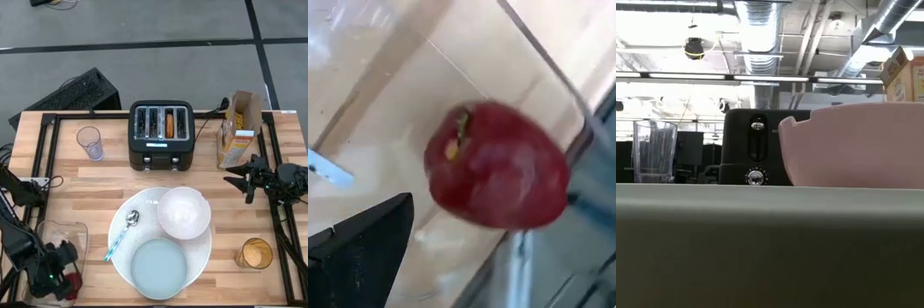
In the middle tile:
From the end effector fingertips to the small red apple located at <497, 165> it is two centimetres.
